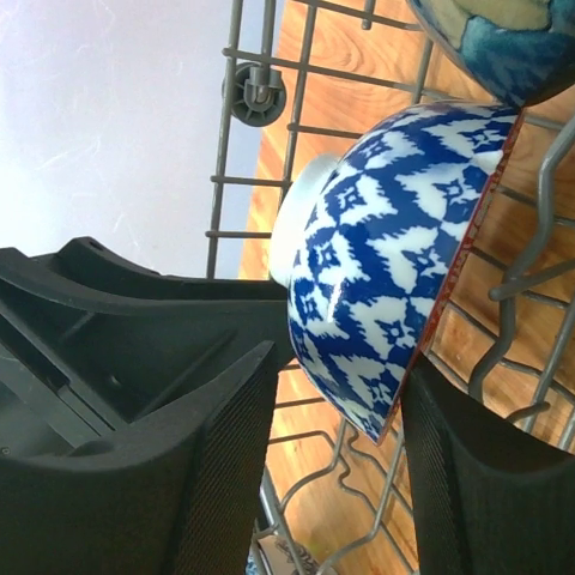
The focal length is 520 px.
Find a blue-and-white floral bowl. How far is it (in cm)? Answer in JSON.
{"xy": [382, 210], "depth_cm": 12.3}
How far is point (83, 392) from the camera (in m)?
0.18
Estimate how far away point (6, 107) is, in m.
0.44
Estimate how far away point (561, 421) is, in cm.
19.0
